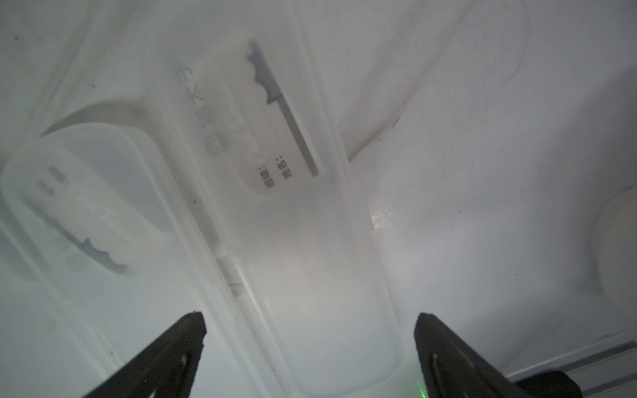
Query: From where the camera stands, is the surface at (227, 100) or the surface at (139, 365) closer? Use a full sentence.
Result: In the comparison between the surface at (227, 100) and the surface at (139, 365), the closer to the camera is the surface at (139, 365).
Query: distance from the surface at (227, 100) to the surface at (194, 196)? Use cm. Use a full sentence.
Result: The 3D distance between the surface at (227, 100) and the surface at (194, 196) comes to 5.2cm.
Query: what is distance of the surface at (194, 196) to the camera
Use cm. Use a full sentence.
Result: The photo places the surface at (194, 196) at a depth of 12.6cm.
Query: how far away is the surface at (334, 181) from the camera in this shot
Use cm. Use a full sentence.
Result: Seen from the camera, the surface at (334, 181) lies at a depth of 12.5cm.
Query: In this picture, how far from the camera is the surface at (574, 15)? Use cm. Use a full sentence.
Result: The surface at (574, 15) sits 10.6cm from the camera.
